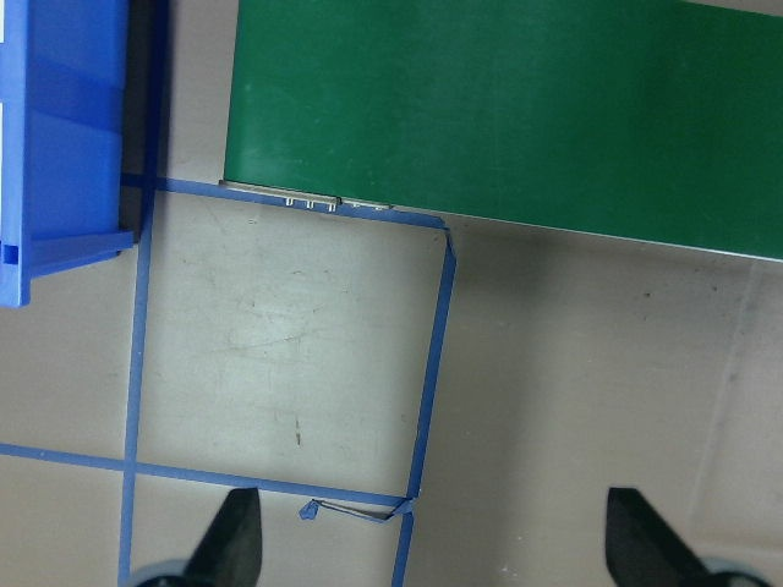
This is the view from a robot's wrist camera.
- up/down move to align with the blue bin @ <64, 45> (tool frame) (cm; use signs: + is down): -18.6
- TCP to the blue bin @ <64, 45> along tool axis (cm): 19.9
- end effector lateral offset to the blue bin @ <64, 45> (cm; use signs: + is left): 21.2
